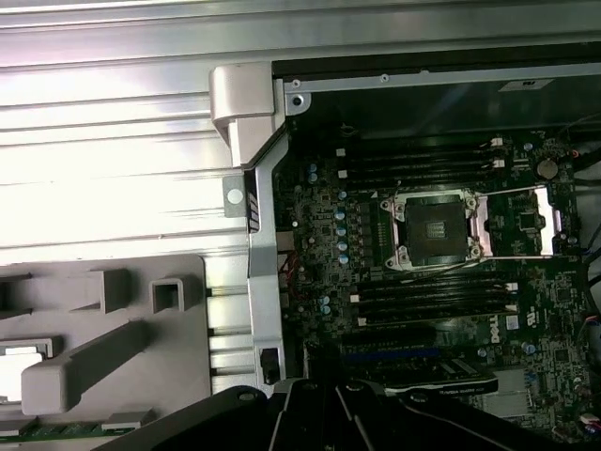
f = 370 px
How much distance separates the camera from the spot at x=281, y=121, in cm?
~20.9 centimetres
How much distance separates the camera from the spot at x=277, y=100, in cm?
~20.9 centimetres
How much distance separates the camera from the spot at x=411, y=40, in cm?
~37.7 centimetres
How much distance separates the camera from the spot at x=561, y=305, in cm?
~36.0 centimetres
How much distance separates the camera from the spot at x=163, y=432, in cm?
~8.6 centimetres
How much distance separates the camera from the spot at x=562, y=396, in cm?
~35.8 centimetres
